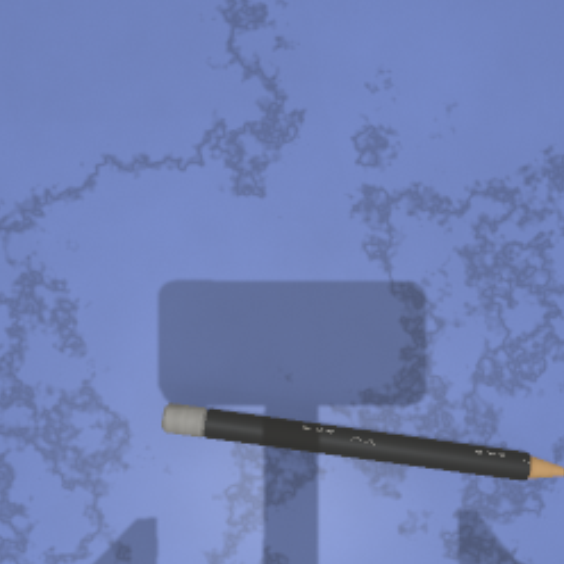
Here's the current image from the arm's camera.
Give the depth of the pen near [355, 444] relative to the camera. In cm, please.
That's 16.8 centimeters.
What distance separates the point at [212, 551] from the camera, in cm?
Approximately 16.9 centimeters.
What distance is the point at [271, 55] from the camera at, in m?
Depth: 0.205 meters.
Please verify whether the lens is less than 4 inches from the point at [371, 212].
No
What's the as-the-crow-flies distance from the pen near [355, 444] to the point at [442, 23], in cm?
13.3 centimeters or so.
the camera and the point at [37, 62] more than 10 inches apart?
No
